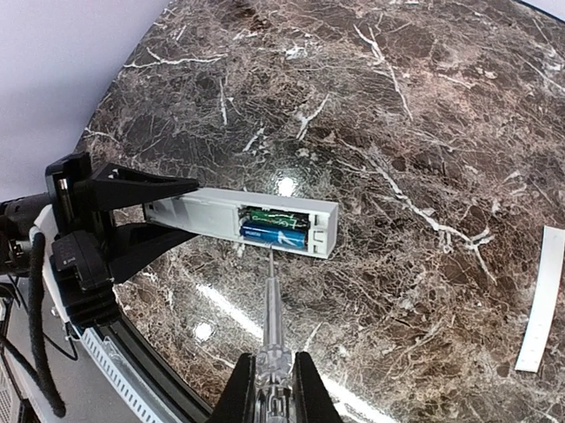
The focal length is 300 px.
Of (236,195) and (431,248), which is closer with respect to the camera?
(236,195)

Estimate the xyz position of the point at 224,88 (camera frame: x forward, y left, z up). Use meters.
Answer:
(0.416, 0.073, 0.182)

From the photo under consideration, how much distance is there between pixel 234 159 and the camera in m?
0.382

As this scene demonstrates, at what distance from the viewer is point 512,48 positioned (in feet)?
0.871

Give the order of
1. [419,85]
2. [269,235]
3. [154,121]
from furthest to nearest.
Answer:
[154,121]
[419,85]
[269,235]

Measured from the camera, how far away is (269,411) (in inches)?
2.42

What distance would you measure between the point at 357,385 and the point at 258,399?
26.1 centimetres

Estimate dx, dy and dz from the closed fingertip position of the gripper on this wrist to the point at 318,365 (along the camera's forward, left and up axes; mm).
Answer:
(198, -46, -111)

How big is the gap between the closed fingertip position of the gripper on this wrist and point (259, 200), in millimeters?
113

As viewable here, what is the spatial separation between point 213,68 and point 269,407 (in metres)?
0.473

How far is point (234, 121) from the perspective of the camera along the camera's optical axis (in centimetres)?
39.5

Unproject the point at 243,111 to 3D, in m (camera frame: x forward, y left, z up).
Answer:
(0.394, 0.042, 0.137)

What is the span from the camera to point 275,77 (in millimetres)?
385

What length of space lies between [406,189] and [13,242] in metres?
0.349

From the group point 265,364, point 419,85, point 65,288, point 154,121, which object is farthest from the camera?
point 154,121

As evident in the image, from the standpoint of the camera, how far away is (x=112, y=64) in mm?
551

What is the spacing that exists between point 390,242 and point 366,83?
0.193 metres

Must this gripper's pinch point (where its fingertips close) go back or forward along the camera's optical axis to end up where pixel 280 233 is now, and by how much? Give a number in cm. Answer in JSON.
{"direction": "forward", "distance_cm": 8.9}

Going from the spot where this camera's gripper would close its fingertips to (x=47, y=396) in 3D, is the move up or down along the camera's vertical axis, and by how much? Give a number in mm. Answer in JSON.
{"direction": "down", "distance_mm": 34}

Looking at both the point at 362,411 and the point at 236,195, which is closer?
the point at 236,195

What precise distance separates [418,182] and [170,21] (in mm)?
570

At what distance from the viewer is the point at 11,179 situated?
48.9 cm

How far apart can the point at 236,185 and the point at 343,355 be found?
0.771ft

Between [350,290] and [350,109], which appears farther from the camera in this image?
[350,109]

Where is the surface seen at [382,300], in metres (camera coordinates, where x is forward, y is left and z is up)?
(0.283, -0.109, -0.088)

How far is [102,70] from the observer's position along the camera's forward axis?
21.32 inches

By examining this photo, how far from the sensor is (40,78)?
0.443m
